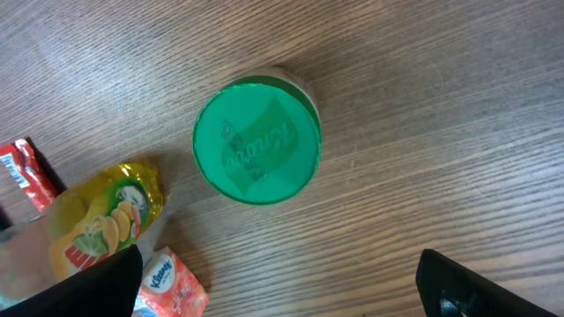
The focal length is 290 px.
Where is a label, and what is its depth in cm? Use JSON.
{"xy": [159, 280], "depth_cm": 25.0}
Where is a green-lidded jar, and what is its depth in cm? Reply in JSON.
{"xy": [257, 127], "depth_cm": 13.9}
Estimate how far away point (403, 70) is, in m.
0.20
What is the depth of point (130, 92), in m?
0.23
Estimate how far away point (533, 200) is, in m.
0.23
